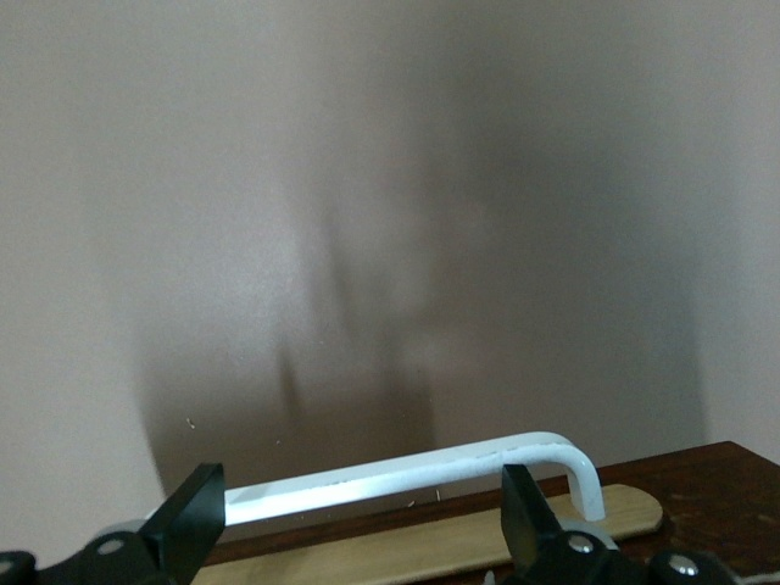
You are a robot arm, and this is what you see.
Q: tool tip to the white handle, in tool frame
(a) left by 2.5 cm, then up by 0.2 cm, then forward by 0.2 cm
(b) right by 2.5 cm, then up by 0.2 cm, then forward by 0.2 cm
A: (b)
